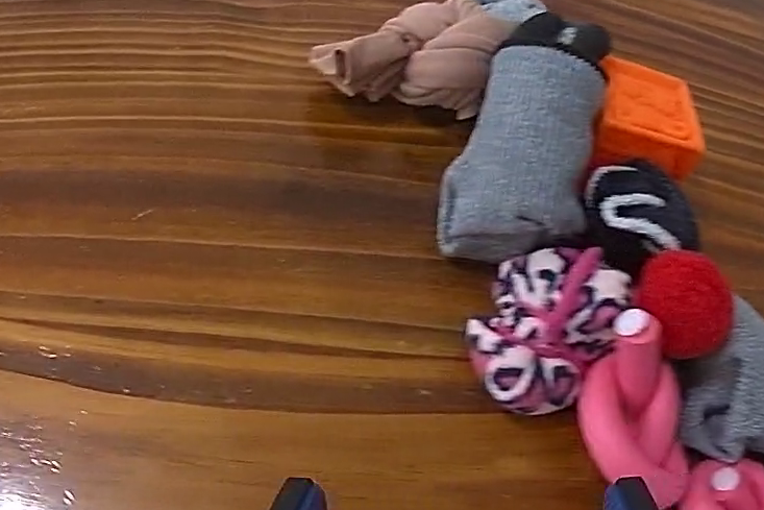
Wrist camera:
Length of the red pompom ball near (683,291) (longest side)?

approximately 4.1 cm

